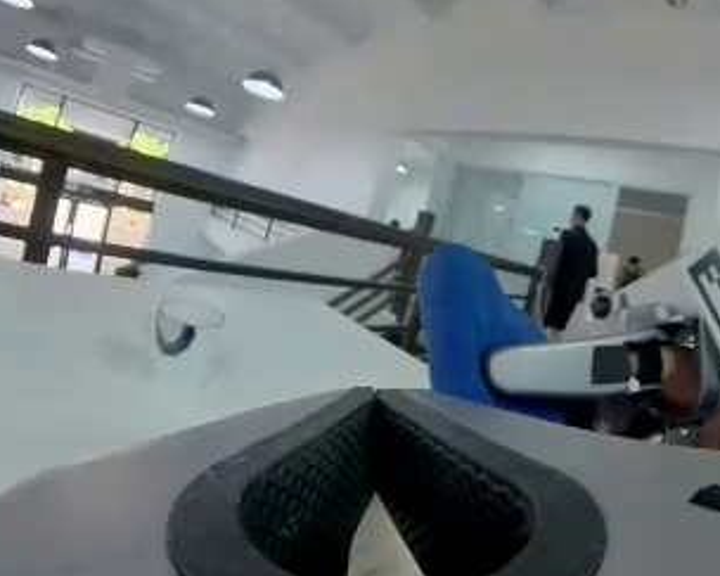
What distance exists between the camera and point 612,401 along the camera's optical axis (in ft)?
0.578

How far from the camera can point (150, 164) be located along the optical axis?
30.95 inches

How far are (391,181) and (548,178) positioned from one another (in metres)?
2.401

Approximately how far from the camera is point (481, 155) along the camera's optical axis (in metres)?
5.134

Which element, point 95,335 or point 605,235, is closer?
point 95,335

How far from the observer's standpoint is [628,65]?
2.347 meters

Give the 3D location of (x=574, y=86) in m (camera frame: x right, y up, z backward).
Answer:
(2.065, 1.845, -2.727)

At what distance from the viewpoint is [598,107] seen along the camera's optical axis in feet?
8.525

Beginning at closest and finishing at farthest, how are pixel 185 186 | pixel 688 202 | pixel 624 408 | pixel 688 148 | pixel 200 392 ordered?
pixel 624 408, pixel 200 392, pixel 185 186, pixel 688 148, pixel 688 202

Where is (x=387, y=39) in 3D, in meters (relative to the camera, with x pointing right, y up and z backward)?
(0.390, 3.569, -4.354)

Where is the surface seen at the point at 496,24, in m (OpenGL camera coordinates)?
(1.581, 2.954, -3.224)

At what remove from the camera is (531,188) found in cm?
501.1

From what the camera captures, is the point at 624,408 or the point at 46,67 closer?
the point at 624,408

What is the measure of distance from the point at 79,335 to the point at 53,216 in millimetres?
397

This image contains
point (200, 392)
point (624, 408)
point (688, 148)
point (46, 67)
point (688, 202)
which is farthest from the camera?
point (46, 67)

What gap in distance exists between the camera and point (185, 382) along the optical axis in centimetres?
47.5

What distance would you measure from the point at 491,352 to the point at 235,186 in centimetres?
94.3

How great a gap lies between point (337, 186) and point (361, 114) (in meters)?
1.133

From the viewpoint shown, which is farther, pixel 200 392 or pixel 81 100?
pixel 81 100

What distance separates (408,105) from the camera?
4.121 metres

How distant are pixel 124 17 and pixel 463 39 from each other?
5769mm

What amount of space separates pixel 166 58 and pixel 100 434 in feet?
25.263

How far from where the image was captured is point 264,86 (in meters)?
4.188
